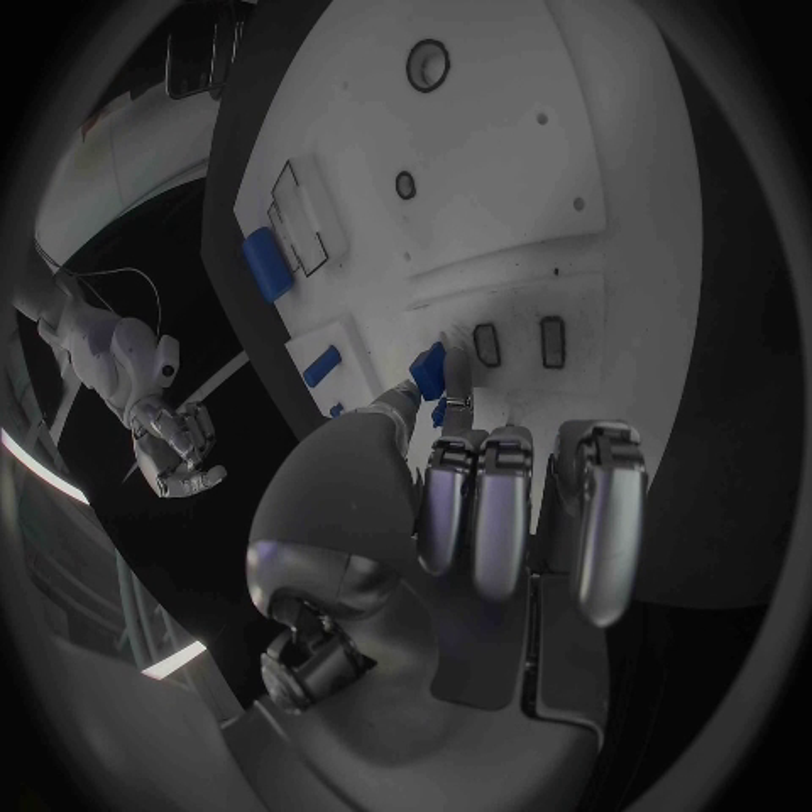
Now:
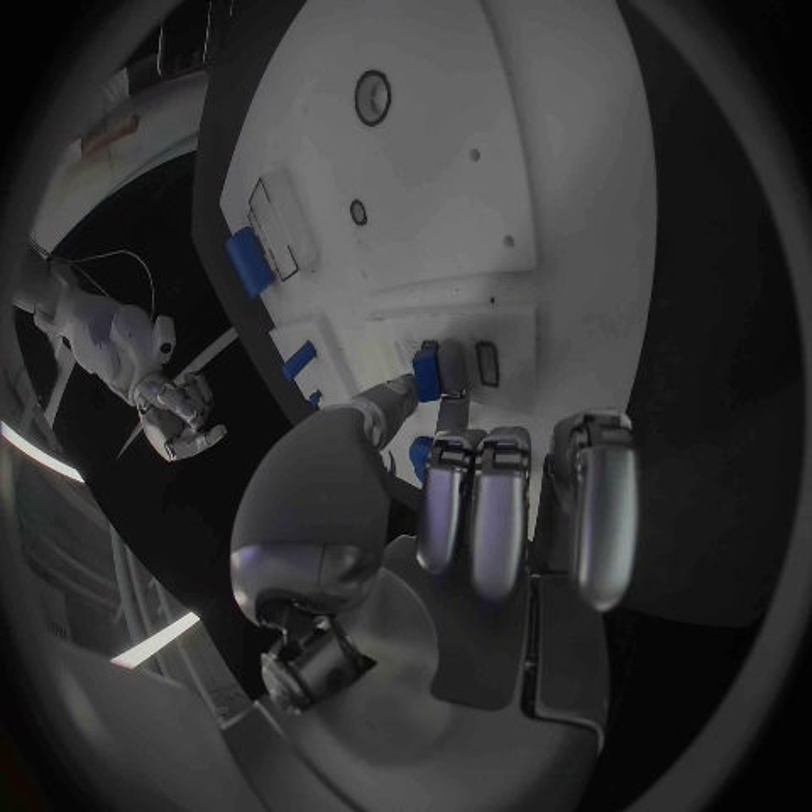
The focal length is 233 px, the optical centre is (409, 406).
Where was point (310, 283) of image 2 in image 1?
[336, 280]
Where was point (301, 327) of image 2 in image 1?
[324, 331]
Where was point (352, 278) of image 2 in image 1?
[389, 266]
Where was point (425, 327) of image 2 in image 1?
[479, 309]
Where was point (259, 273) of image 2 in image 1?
[277, 275]
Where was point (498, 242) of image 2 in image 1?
[566, 205]
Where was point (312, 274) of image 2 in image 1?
[339, 269]
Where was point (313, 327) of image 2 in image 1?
[339, 328]
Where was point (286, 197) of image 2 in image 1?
[315, 182]
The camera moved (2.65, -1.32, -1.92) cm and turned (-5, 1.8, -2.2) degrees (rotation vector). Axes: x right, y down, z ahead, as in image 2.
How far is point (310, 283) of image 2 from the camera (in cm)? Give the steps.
In image 1: (336, 280)
Lens distortion: too large to triangulate
Estimated depth: about 18.9 cm
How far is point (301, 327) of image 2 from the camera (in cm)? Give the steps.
In image 1: (324, 331)
Lens distortion: too large to triangulate
Estimated depth: about 21.9 cm
